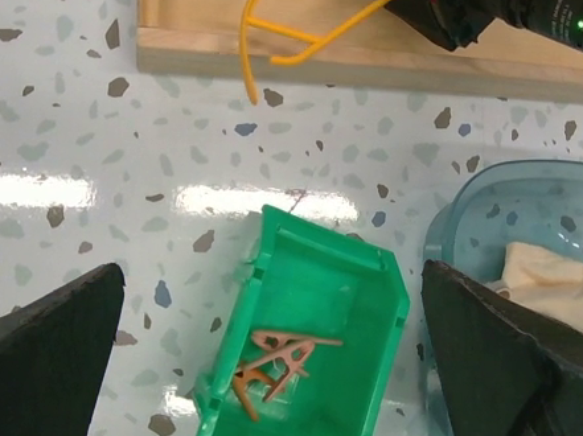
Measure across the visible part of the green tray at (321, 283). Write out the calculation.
Real size ≈ 12.2 cm
Edge pixels: (226, 330), (388, 376)
Apparent size = √((388 - 226)² + (376 - 330)²) = 168 px
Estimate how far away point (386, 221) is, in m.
0.476
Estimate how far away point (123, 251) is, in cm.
40.6
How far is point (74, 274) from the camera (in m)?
0.394
